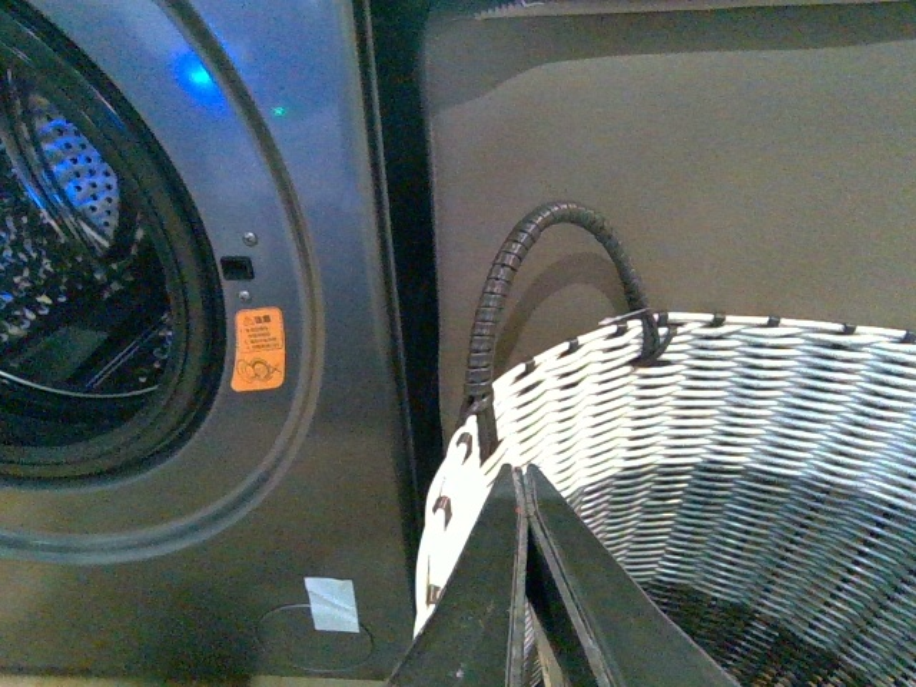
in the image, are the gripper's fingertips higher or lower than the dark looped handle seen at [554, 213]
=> Lower.
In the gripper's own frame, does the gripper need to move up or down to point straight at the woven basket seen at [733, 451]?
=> Down.
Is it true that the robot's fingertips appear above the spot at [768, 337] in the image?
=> No.
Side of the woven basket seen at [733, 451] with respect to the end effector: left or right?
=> Right.
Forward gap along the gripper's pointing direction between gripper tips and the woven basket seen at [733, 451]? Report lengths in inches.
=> 9.0 inches.
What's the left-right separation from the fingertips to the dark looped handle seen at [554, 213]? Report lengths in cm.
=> 3.9 centimetres right.
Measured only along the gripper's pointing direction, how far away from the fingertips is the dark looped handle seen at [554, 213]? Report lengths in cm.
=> 20.1 centimetres.
